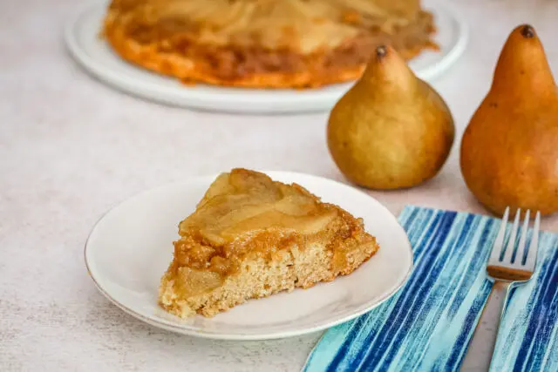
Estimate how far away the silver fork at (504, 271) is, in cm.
69.8
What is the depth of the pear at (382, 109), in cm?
77.3
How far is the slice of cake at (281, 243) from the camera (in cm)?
67.6
